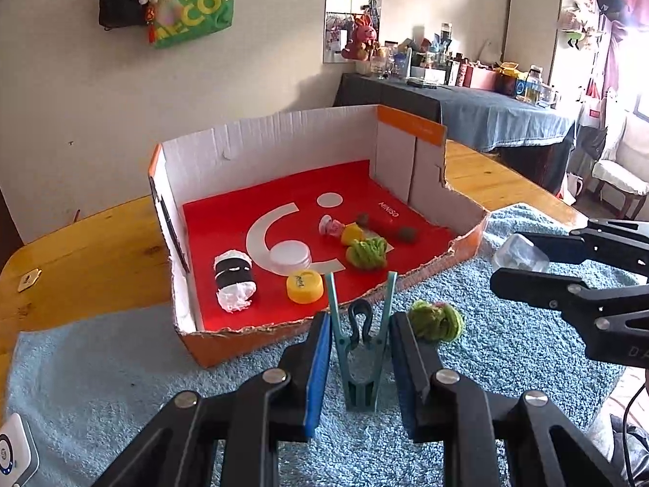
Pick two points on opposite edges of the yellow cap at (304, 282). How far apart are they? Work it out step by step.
Physical size ~ 2.9 cm
Endpoints: (304, 269), (304, 304)
Size in the image = 304 - 269 = 35 px
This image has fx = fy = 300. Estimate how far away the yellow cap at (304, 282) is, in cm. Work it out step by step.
Distance from the camera = focal length * physical size / size in the image = 300 * 2.9 / 35 = 24.9 cm
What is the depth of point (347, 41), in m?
1.188
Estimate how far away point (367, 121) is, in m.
0.373
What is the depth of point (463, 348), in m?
0.215
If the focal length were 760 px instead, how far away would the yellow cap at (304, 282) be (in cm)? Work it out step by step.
Distance from the camera = focal length * physical size / size in the image = 760 * 2.9 / 35 = 63.0 cm
